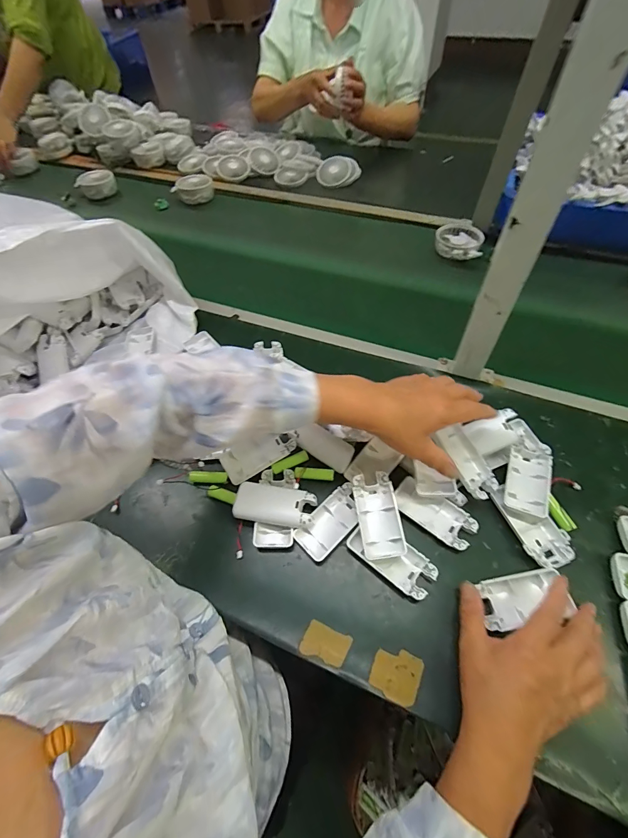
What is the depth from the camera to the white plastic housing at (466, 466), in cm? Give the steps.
Edge pixels: (442, 429), (486, 499)
Actual size across the line of sight ≈ 9.9 cm
Size in the image = √((486 − 442)² + (499 − 429)²) = 83 px
Focal length ≈ 350 px
Depth = focal length × actual size / size in the image = 350 × 9.9 / 83 = 41.7 cm
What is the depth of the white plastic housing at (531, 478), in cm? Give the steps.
Edge pixels: (543, 446), (536, 520)
Actual size across the line of sight ≈ 8.8 cm
Size in the image = √((543 − 536)² + (520 − 446)²) = 74 px
Depth = focal length × actual size / size in the image = 350 × 8.8 / 74 = 41.6 cm
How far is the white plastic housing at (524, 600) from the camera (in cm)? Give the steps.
Edge pixels: (485, 622), (572, 598)
Actual size across the line of sight ≈ 9.3 cm
Size in the image = √((572 − 485)² + (622 − 598)²) = 90 px
Depth = focal length × actual size / size in the image = 350 × 9.3 / 90 = 36.2 cm
